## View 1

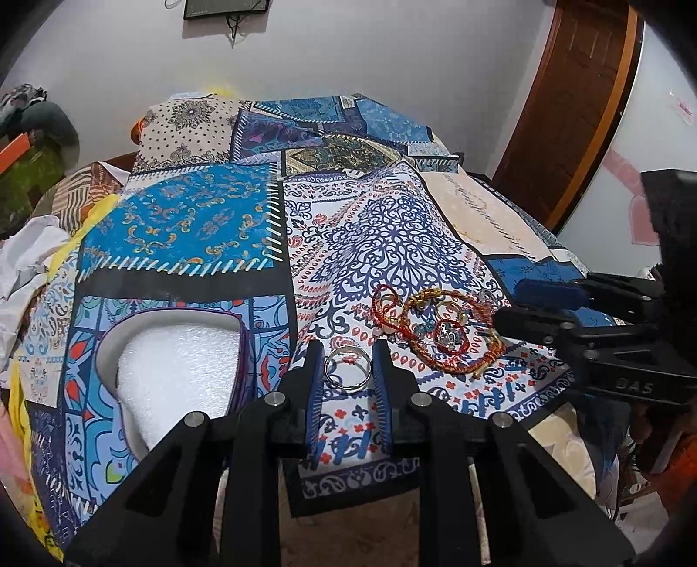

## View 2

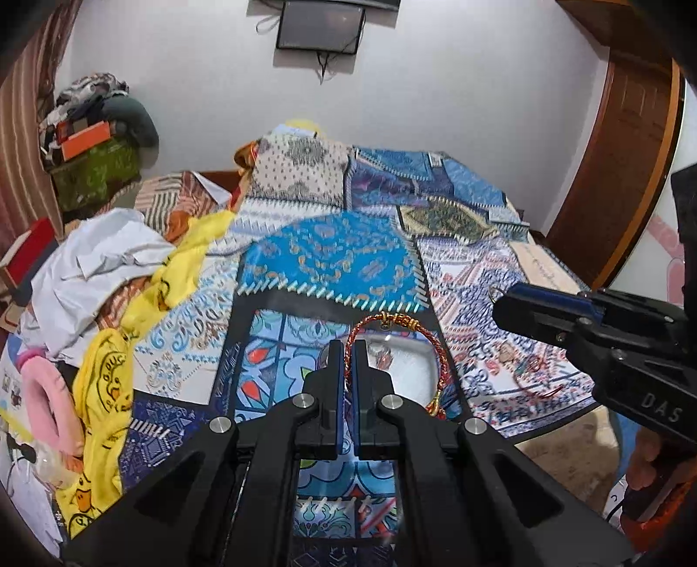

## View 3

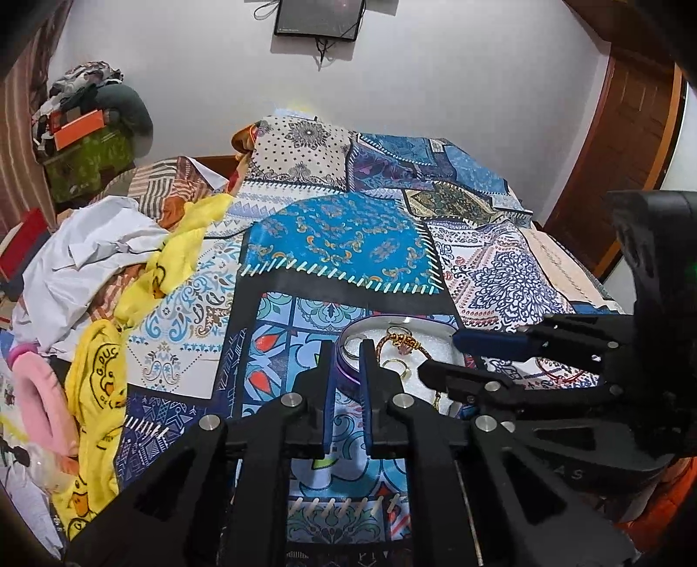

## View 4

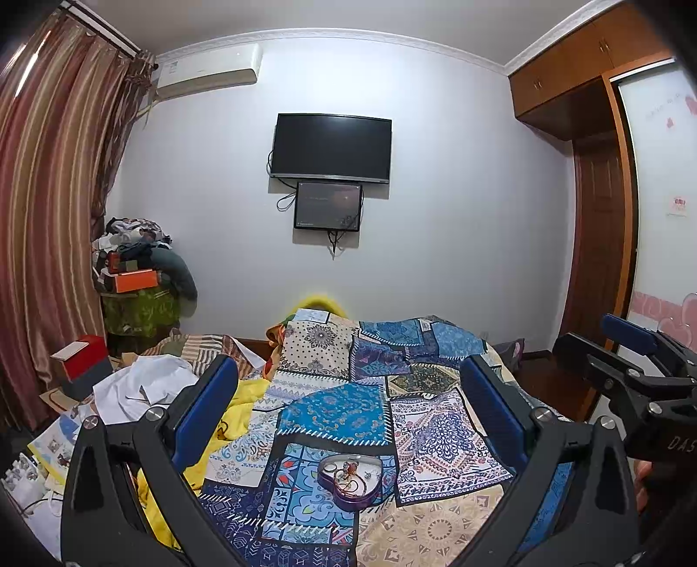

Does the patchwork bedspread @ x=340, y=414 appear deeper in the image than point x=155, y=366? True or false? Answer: false
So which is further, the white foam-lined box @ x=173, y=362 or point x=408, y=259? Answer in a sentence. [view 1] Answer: The farther one is point x=408, y=259.
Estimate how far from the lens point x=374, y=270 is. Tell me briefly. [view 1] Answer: 0.173 m.
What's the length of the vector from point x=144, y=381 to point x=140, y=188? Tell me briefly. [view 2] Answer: Best guess: 0.898 m.
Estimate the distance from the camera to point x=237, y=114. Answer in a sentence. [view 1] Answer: The camera is 0.473 m from point x=237, y=114.
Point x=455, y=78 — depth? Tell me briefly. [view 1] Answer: Depth: 1.262 m.
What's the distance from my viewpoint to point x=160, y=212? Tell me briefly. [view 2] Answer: Estimated at 0.695 m.
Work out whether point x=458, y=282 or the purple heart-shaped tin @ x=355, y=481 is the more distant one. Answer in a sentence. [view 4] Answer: The farther one is point x=458, y=282.
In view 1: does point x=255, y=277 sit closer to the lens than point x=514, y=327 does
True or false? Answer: false
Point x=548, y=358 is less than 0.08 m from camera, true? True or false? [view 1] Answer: false
